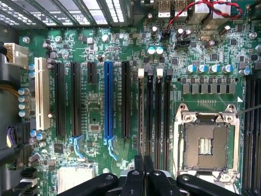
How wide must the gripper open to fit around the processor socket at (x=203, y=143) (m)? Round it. That'd be about 0.05m.
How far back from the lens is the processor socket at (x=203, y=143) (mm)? Its depth is about 192mm.
